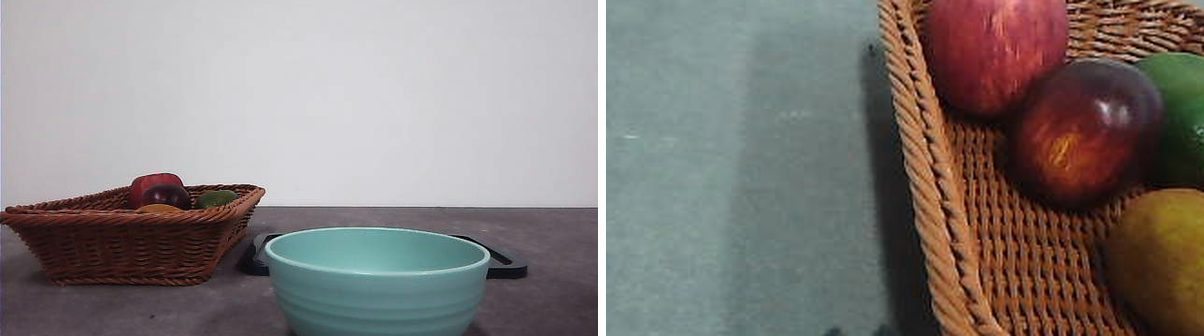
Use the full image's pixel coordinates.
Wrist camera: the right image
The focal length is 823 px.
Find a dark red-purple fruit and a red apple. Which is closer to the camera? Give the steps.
Dark red-purple fruit: at (1084, 127), depth ≈ 32.8 cm
Red apple: at (993, 38), depth ≈ 36.7 cm
Depths: 32.8 < 36.7
Closer: dark red-purple fruit
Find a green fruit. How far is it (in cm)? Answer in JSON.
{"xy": [1202, 119], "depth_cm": 35.3}
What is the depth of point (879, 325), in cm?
29.1
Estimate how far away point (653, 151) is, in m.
0.355
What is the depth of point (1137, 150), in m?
0.335
